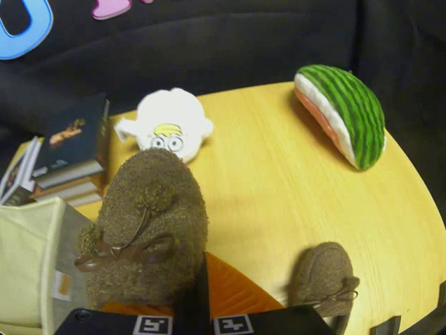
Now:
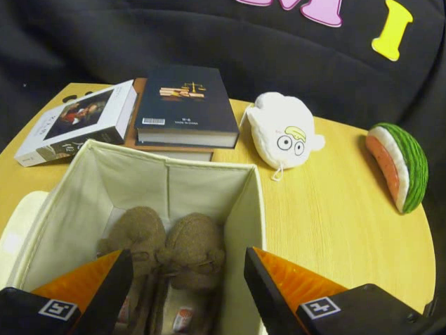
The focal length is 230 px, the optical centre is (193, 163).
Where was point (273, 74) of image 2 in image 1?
[175, 67]
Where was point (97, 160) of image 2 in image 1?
[4, 215]
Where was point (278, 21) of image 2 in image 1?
[150, 16]
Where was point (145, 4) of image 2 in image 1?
[36, 58]
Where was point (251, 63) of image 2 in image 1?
[148, 66]
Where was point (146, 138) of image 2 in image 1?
[45, 184]
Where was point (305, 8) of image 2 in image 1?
out of view
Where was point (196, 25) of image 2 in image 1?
[81, 57]
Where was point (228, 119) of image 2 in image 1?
[94, 145]
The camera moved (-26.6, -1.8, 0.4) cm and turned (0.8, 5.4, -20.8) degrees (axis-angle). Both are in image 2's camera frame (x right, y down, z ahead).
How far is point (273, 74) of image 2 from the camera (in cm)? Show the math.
Same point in image 1: (175, 67)
Lens distortion: too large to triangulate
Depth by eye ≈ 70.3 cm
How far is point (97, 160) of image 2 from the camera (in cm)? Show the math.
Same point in image 1: (4, 215)
Lens distortion: too large to triangulate
Depth by eye ≈ 26.2 cm
